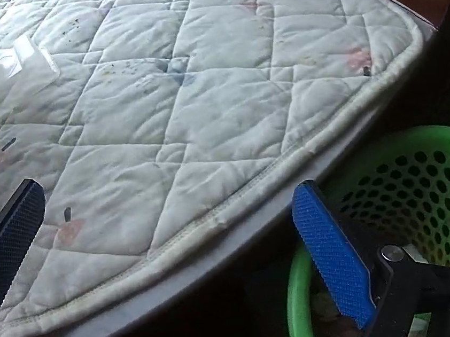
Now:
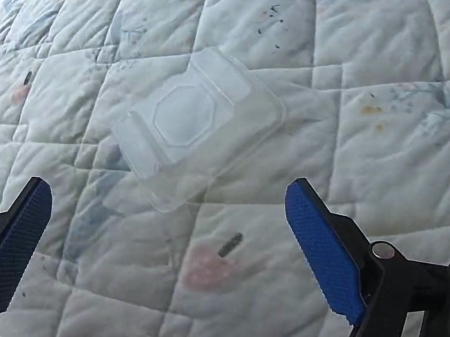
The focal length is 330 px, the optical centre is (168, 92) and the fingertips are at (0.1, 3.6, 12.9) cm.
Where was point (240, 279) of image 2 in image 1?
[8, 164]
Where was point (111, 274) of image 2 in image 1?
out of view
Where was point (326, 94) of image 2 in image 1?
[87, 66]
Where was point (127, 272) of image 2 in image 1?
out of view
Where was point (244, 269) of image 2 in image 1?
[12, 158]
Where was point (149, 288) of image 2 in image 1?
out of view
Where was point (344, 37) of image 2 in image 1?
[109, 34]
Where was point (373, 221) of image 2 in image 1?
[90, 135]
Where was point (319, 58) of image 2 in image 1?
[92, 47]
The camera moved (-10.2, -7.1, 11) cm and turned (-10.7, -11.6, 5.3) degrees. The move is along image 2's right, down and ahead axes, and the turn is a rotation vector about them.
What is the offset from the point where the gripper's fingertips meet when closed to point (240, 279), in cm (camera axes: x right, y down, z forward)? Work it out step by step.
Match in image 1: (8, 164)
Lens distortion: too large to triangulate
Depth ≈ 13.6 cm
Right of the camera ≈ 3.4 cm
Down from the camera ≈ 8.9 cm
From the fingertips = (right, down, depth) − fingertips = (3.4, 8.9, 13.6) − (0.1, 3.6, 12.9) = (3.3, 5.3, 0.7) cm
Is that point where the fingertips would close? no
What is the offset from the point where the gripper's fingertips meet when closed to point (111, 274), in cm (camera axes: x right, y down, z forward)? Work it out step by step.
Match in image 1: out of view, so can't triangulate
Depth ≈ 16.2 cm
Right of the camera ≈ -3.2 cm
Down from the camera ≈ 10.2 cm
From the fingertips = (right, down, depth) − fingertips = (-3.2, 10.2, 16.2) − (0.1, 3.6, 12.9) = (-3.3, 6.6, 3.3) cm
Is that point where the fingertips would close? no
